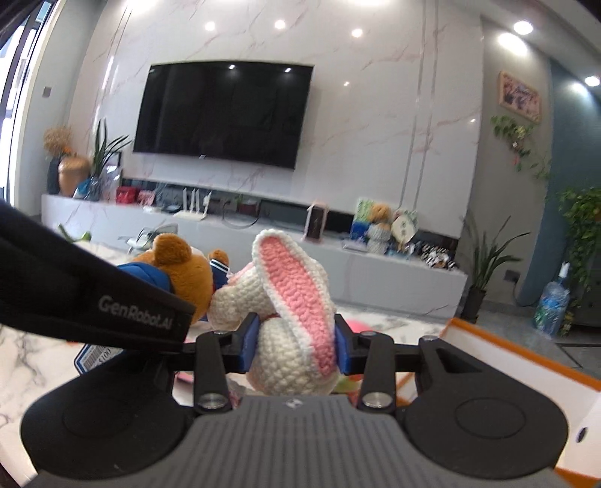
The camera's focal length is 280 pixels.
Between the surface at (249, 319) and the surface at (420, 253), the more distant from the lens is the surface at (420, 253).
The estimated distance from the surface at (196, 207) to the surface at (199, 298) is 6 ft.
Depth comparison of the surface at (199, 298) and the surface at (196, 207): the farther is the surface at (196, 207).
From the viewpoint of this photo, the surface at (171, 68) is 5 ft away.
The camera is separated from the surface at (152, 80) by 5 ft.
